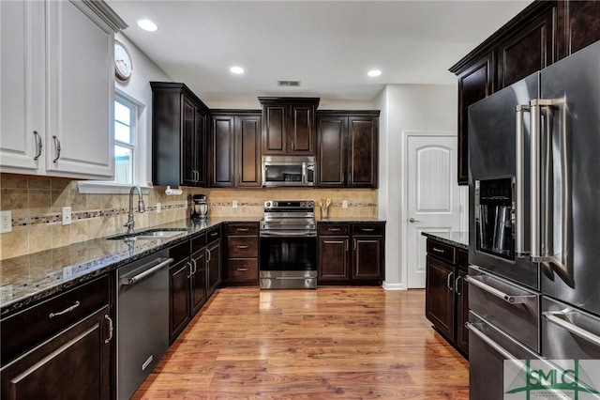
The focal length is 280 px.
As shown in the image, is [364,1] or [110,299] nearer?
[110,299]

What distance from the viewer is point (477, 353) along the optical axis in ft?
5.22

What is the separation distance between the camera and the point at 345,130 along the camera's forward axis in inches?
168

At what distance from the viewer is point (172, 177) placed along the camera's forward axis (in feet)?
10.6

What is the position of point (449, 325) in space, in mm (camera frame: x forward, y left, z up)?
(2330, -1232, -1031)

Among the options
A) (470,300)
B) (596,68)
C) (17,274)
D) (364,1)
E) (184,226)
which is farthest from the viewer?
(184,226)

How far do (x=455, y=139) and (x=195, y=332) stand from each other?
13.1 feet

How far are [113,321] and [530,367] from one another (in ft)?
6.64

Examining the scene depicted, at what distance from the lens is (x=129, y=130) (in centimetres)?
297

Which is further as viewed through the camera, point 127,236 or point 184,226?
point 184,226

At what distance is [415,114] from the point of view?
12.9ft

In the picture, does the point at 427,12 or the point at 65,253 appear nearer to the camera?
the point at 65,253

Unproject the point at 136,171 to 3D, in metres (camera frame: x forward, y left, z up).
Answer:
(3.03, 1.75, 0.31)

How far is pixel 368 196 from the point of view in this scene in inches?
179

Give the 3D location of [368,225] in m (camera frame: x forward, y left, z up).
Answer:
(3.95, -0.96, -0.36)

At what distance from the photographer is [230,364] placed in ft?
7.09

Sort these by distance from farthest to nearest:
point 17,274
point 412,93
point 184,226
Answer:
point 412,93 > point 184,226 > point 17,274

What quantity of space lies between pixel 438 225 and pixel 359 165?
54.7 inches

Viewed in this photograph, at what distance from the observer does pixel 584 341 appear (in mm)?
1012

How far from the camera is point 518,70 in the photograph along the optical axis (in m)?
1.86

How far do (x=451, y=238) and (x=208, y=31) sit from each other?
9.30 ft

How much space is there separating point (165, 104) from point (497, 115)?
3180 mm

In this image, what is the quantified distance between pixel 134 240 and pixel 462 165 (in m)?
2.77
